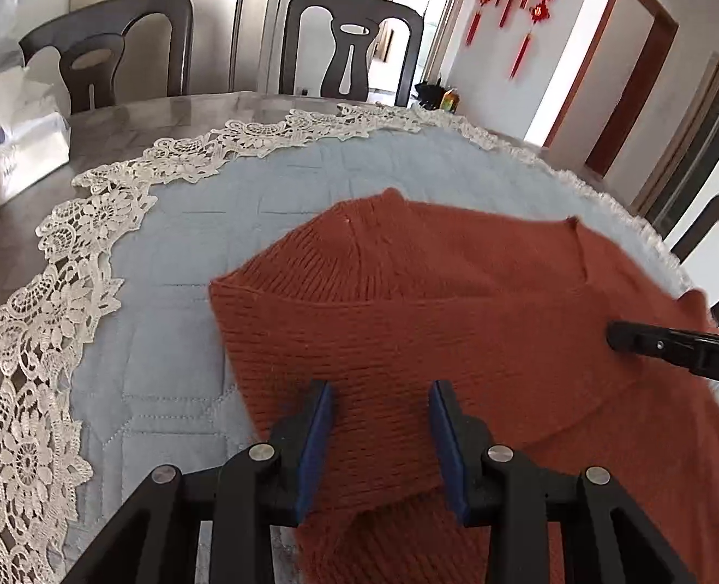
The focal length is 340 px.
Between the point at column 525, row 116 and the point at column 121, row 314, the object deeper in the scene is the point at column 525, row 116.
The photo places the point at column 429, row 487 at a depth of 10.2 centimeters.
Measured from the camera, the farther of the point at column 273, row 61 and the point at column 552, row 421 is the point at column 273, row 61.
The point at column 522, row 262 is at a depth of 21.0 centimeters.
The vector from the point at column 429, row 487 to the point at column 121, row 314 has a length of 15.7 centimeters.
The camera sees the point at column 490, row 377 at a depth of 14.0 centimeters.
